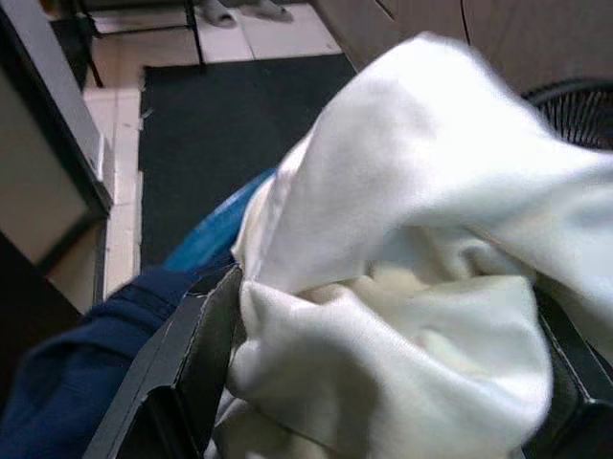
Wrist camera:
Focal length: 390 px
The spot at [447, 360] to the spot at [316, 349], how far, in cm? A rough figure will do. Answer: 2 cm
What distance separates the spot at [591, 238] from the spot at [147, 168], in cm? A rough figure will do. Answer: 110 cm
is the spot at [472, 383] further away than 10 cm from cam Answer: no
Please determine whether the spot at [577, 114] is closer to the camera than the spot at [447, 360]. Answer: no
